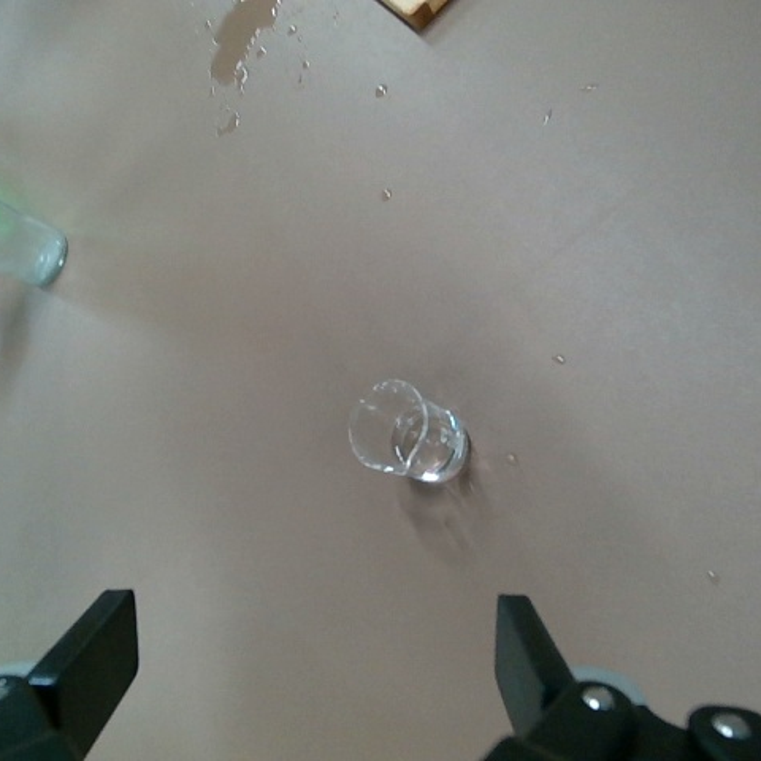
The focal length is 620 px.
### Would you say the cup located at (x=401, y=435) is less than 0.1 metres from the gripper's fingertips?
No

